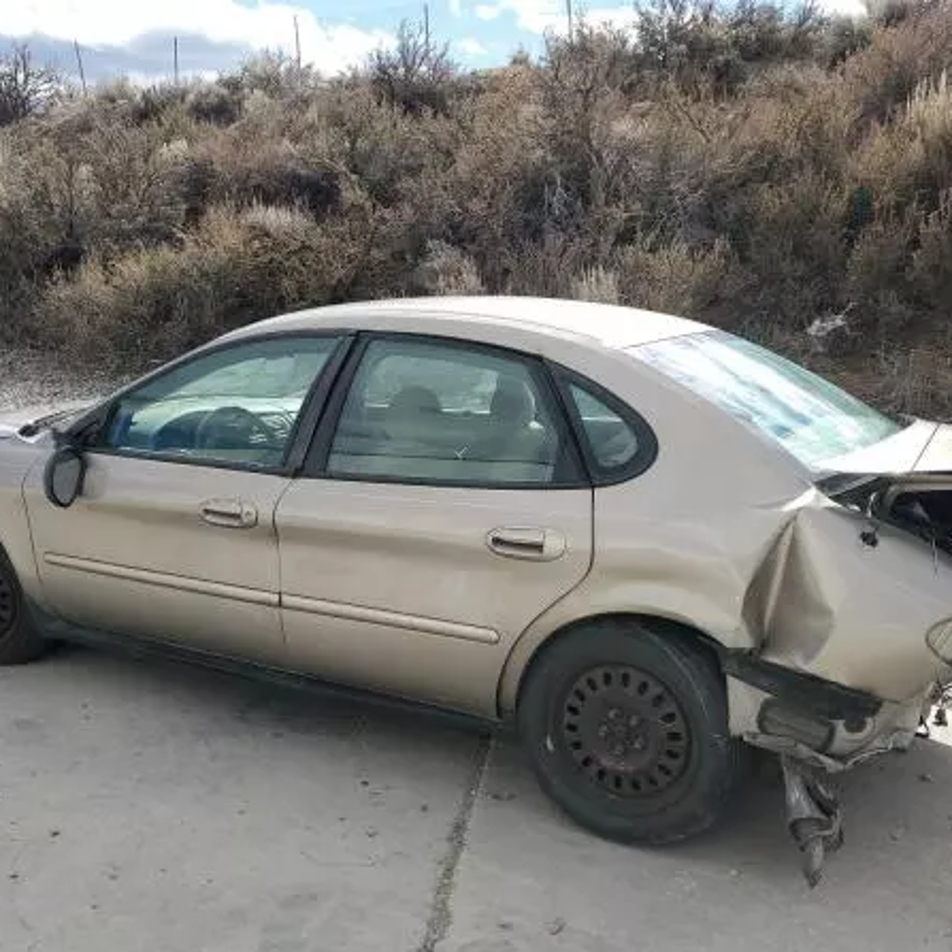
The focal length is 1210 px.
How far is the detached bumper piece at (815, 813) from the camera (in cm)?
330.9
